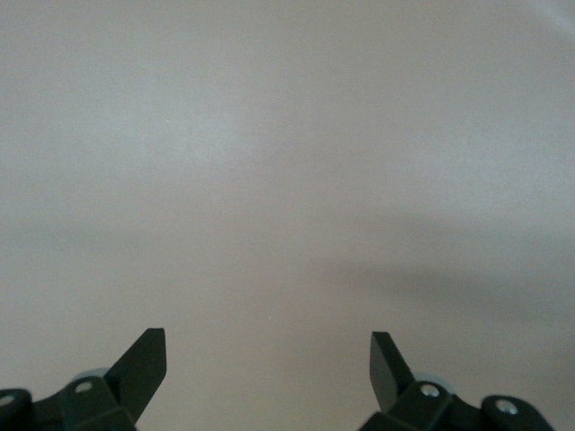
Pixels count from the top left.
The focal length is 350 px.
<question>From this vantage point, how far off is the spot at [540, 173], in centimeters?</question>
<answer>About 52.3 centimeters.</answer>
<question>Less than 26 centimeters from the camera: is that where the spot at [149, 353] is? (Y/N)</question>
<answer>Y</answer>
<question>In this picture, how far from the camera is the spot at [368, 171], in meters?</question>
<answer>The depth is 0.532 meters.</answer>
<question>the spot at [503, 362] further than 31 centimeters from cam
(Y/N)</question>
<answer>Y</answer>
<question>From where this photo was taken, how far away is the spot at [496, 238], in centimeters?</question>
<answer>About 53.7 centimeters from the camera.</answer>
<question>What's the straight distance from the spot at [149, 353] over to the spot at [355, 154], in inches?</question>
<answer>That's roughly 17.7 inches.</answer>
